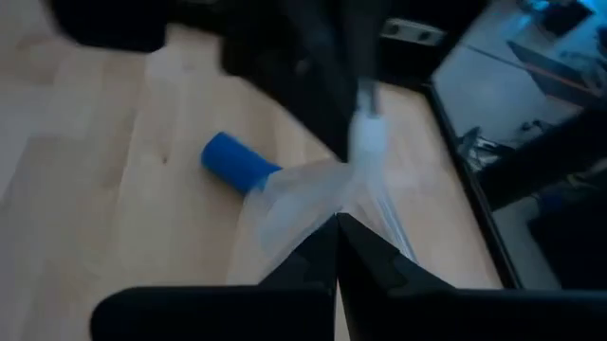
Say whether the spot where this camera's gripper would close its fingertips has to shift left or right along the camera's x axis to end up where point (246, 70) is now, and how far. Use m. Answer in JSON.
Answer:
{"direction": "left", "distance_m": 0.037}

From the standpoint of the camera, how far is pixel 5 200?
26.6cm

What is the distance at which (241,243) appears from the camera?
329mm

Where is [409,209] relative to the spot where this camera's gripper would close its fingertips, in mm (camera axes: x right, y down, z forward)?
(144, 39, 351)

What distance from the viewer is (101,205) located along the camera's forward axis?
294 millimetres

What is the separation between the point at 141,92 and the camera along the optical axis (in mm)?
378

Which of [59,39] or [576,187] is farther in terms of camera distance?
[576,187]

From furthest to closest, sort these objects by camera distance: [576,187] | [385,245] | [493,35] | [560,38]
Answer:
[560,38]
[493,35]
[576,187]
[385,245]

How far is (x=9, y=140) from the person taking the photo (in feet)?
0.957

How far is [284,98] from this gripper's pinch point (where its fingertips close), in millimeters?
54

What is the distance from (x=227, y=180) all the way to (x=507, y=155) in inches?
37.73

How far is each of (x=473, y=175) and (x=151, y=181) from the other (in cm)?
51.6

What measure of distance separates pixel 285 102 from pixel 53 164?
11.55 inches

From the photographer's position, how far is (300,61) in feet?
0.368

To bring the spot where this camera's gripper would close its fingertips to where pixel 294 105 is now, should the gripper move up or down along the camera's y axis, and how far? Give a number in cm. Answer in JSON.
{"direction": "up", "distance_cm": 4.4}

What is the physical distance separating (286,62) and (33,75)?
1.204 ft

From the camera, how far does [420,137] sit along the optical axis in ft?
1.869

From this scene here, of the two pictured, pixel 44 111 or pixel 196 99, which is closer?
pixel 44 111

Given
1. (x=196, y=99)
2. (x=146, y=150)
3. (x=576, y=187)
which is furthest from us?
(x=576, y=187)

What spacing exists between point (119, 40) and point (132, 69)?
31.3cm

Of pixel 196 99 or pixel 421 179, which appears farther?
pixel 421 179

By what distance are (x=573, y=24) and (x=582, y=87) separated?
1144 millimetres

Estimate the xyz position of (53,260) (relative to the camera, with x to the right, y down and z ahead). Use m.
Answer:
(-0.214, 0.076, 0.258)

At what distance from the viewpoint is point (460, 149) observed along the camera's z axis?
0.564 metres

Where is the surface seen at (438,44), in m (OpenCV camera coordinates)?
(0.074, -0.071, 0.170)

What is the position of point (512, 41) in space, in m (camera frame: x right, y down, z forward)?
(2.643, -1.673, 3.892)

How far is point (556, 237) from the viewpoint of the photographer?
184.1 centimetres
